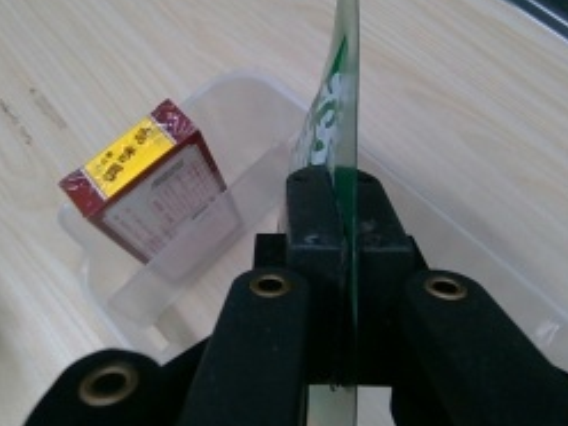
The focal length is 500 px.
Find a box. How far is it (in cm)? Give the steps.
Pixel: (145, 184)
Opposite edges: (97, 226), (206, 143)
Span in pixels = sqrt((206 - 97)**2 + (226 - 143)**2) = 137 px
Real span ~ 5.8 cm
Distance from the camera = focal length * real span / span in pixels = 500 * 5.8 / 137 = 21.2 cm
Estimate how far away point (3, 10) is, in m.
0.42
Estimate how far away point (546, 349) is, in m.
0.23
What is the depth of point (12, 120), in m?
0.37
